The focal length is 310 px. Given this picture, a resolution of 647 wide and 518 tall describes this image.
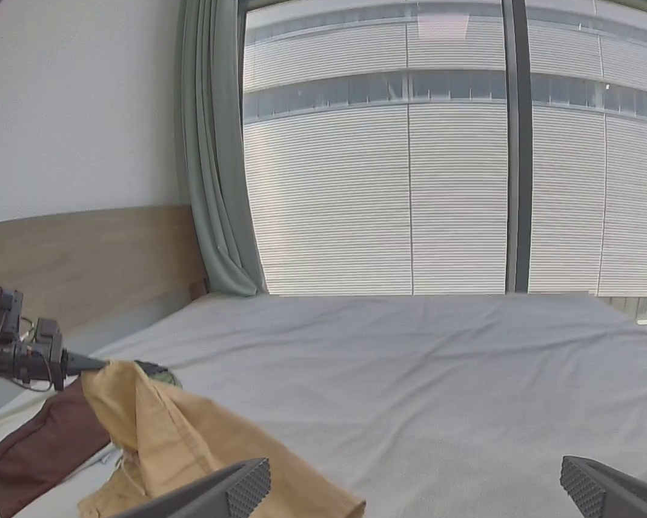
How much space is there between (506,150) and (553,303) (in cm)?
77.6

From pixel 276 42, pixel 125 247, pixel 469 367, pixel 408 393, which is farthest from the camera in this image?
pixel 276 42

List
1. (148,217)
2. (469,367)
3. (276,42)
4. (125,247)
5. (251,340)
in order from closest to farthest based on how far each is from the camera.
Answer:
1. (469,367)
2. (251,340)
3. (125,247)
4. (148,217)
5. (276,42)

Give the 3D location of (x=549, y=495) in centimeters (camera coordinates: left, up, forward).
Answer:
(-27.7, -30.7, 26.4)

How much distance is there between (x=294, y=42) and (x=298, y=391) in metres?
1.666

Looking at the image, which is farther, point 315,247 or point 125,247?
point 315,247

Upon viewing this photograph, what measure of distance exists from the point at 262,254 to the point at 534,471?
153.5 cm

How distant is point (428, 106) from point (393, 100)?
0.171m

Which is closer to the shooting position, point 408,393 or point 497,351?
point 408,393

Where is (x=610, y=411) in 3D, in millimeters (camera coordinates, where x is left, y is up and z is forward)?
(-516, -276, 373)

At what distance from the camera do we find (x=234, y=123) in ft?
5.019

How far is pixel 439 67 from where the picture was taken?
4.458ft

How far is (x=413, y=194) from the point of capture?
4.781 feet

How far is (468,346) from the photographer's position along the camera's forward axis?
767mm

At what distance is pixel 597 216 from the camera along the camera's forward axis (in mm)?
1091

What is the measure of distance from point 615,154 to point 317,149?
4.727 feet

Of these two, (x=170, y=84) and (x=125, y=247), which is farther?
(x=170, y=84)

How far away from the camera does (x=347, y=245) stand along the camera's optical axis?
1.566 meters

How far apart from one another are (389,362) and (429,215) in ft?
2.986

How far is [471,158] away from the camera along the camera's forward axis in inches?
53.85

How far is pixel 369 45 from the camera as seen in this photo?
1.436 meters

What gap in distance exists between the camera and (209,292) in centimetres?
172.8

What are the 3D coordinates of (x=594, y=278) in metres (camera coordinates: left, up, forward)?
(-1.260, -0.055, 1.121)
